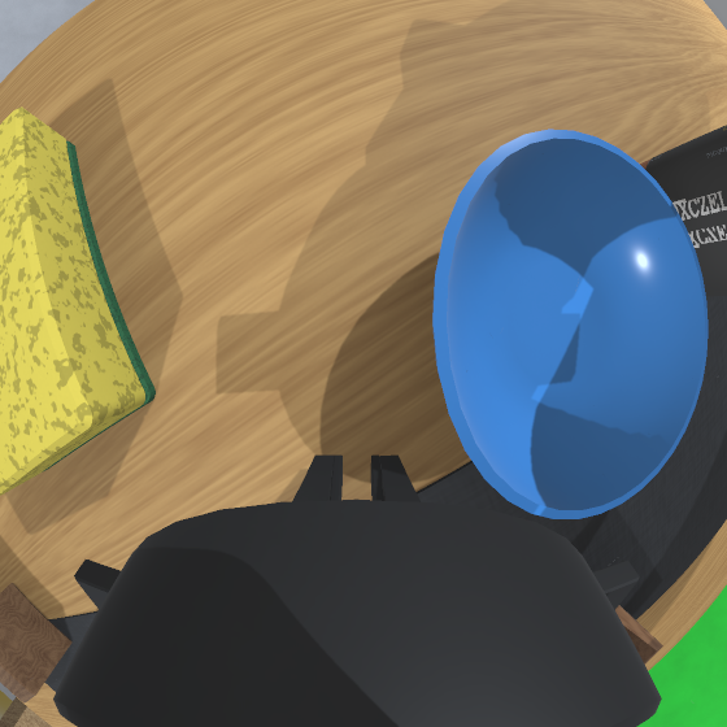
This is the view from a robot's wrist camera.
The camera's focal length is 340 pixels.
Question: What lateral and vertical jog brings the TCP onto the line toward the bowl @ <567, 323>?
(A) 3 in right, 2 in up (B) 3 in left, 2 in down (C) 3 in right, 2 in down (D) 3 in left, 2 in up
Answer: A

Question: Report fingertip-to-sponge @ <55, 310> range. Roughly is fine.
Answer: 4 in

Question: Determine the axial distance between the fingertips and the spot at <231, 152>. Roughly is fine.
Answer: 1 in

